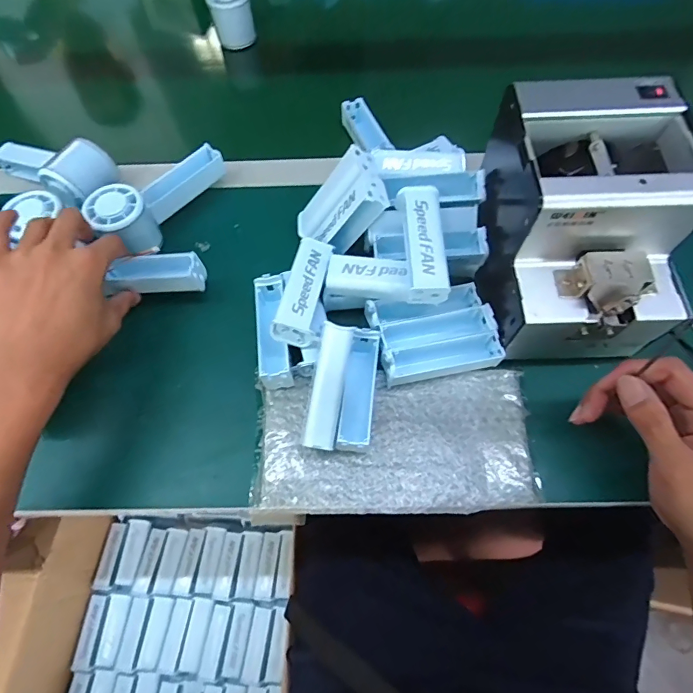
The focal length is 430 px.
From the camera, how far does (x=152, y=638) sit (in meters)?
0.69

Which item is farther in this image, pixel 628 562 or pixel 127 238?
pixel 628 562

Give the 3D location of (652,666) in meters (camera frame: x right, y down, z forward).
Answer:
(0.595, 0.621, 0.838)

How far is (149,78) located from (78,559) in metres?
1.40

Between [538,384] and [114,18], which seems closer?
[538,384]

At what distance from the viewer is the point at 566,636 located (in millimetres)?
539

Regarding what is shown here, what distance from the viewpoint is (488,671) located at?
439 millimetres

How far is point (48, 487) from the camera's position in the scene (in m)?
0.36

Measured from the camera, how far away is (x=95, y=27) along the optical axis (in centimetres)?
125.1

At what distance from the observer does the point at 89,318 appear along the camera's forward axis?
12.83 inches

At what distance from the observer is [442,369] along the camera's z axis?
1.280 feet

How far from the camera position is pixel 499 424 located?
37.1 cm

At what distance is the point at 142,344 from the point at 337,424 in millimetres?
221

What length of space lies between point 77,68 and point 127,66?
0.14 metres

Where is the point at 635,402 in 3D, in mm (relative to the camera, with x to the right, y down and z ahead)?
(199, 39, 297)

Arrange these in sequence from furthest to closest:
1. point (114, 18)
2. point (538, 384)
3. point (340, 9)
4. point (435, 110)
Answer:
point (114, 18) → point (435, 110) → point (340, 9) → point (538, 384)

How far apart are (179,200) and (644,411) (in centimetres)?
46.2

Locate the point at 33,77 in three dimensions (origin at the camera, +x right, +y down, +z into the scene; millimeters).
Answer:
(-907, -778, 1250)

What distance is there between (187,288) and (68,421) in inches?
6.23

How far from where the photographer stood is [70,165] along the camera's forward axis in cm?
44.6

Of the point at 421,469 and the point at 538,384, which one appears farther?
the point at 538,384

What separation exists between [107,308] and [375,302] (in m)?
0.22

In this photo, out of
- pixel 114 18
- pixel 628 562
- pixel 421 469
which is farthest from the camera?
pixel 114 18
